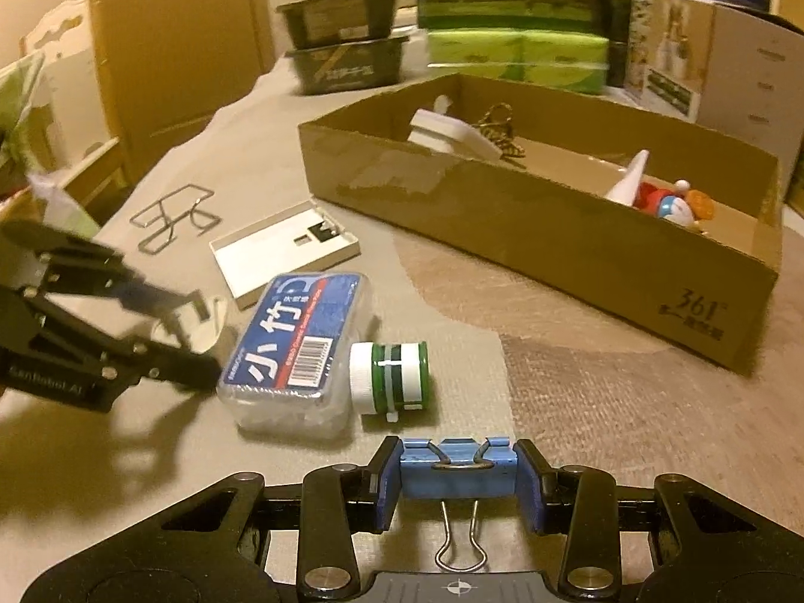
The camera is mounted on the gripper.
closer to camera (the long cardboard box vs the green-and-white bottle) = green-and-white bottle
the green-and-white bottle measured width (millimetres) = 32
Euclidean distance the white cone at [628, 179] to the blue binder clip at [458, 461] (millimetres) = 240
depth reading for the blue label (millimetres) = 184
